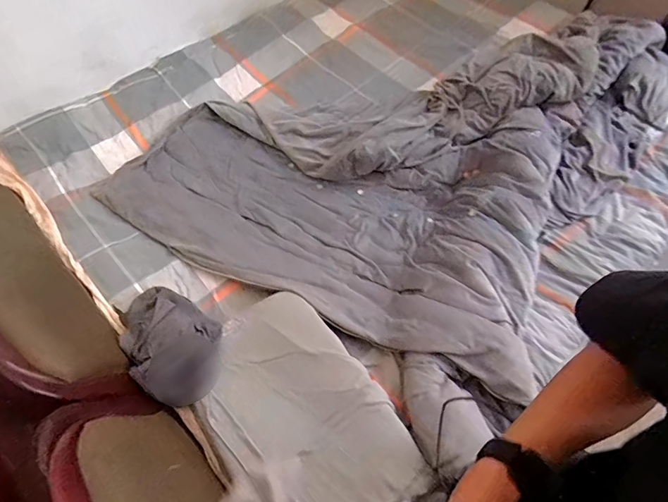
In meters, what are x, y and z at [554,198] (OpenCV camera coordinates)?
(0.652, -0.155, 1.163)

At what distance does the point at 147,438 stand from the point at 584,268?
1.168 m

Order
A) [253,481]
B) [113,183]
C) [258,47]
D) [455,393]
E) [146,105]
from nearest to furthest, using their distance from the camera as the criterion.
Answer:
[253,481] < [455,393] < [113,183] < [146,105] < [258,47]

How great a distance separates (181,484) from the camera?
708 millimetres

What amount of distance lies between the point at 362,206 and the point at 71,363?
83.4cm

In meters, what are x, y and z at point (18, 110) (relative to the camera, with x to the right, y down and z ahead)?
(-1.077, -0.480, 1.346)

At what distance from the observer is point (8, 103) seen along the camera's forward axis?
1.318m

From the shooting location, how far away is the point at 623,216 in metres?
1.186

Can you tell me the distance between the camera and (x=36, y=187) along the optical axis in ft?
4.027

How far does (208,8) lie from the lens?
5.030 feet

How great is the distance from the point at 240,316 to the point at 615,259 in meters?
1.056

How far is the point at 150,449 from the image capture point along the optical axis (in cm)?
72.4

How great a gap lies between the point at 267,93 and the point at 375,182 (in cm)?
61.9

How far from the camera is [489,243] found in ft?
3.372

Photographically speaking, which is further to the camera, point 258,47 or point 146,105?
point 258,47

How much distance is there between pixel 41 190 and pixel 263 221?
703mm

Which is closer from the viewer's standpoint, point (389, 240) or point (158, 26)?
point (389, 240)

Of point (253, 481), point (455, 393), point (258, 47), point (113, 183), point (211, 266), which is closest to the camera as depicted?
point (253, 481)

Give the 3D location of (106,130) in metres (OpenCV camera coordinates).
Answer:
(-0.800, -0.423, 1.387)

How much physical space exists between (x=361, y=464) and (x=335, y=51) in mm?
1475

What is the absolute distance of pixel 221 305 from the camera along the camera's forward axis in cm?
108.8

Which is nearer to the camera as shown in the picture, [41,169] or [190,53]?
[41,169]

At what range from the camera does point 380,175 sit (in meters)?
1.234
